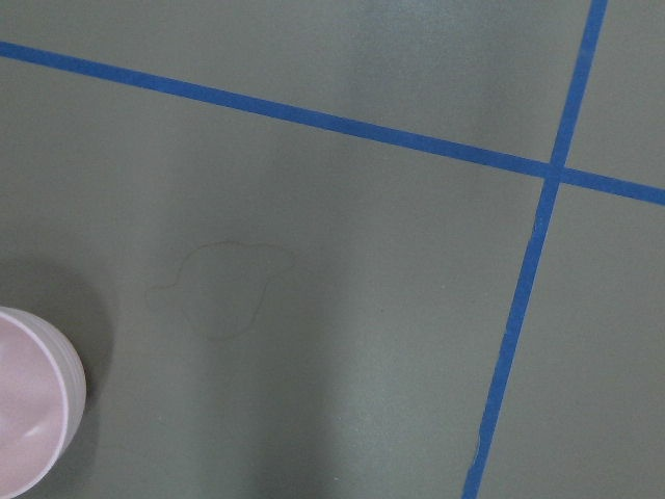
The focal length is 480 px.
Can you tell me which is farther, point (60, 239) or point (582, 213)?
point (60, 239)

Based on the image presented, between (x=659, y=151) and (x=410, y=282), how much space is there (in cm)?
17.9

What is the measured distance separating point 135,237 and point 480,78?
25.5 centimetres

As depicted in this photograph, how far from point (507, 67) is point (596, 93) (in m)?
0.06

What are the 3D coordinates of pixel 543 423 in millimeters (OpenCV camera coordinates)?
(142, 118, 321)

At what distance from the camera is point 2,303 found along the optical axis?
0.34m

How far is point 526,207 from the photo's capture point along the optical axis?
31.4 centimetres

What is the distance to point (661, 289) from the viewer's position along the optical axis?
31.2cm

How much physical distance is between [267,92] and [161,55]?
0.08 m

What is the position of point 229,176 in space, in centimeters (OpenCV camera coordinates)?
(-7.0, -4.9, 32.5)

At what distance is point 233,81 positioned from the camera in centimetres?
32.1

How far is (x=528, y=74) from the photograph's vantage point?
1.013 feet

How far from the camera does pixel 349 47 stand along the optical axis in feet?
1.03

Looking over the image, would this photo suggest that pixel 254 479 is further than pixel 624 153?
Yes

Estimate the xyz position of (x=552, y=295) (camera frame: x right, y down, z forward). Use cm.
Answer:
(14.5, 3.2, 31.6)

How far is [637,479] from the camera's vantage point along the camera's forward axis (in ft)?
1.05

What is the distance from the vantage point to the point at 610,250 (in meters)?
0.31

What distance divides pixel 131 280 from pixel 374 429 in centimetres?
19.7

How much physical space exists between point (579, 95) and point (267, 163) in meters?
0.21

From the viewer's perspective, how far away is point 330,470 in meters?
0.33
